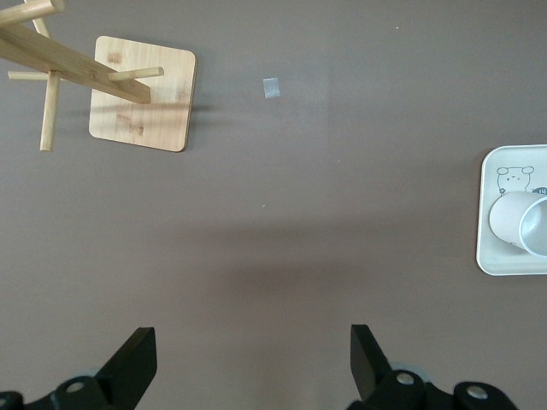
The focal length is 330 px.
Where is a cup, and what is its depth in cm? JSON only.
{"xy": [519, 213], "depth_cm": 51.8}
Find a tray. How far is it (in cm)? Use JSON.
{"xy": [514, 168], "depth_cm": 54.2}
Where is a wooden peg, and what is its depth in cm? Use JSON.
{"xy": [156, 72], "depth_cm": 38.2}
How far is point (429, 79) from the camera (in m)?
0.525
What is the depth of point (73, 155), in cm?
55.9
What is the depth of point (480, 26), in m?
0.511
